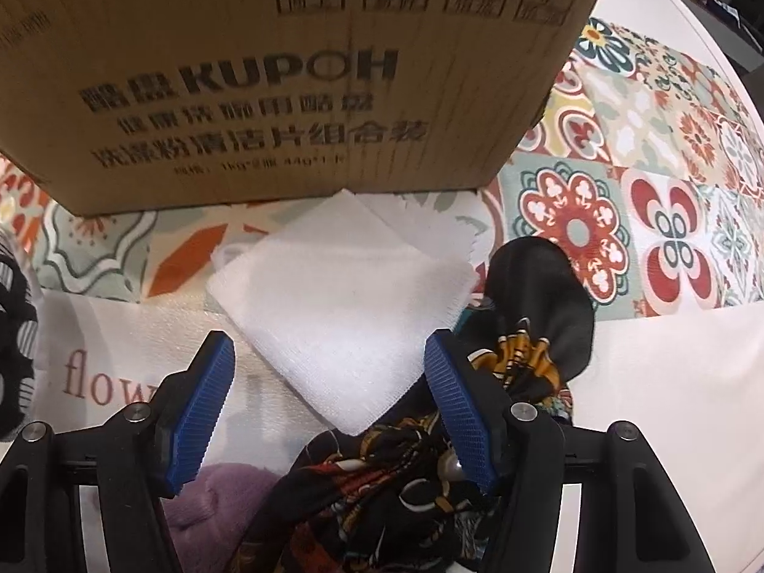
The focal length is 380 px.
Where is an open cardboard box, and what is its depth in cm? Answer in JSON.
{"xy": [261, 59], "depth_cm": 9.9}
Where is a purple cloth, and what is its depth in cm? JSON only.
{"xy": [211, 495], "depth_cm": 11.7}
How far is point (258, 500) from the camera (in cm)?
11.3
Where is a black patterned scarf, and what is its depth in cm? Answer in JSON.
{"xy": [384, 483], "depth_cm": 10.8}
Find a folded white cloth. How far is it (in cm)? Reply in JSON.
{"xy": [342, 312], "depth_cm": 14.9}
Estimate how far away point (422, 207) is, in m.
0.186
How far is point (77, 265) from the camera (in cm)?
18.2
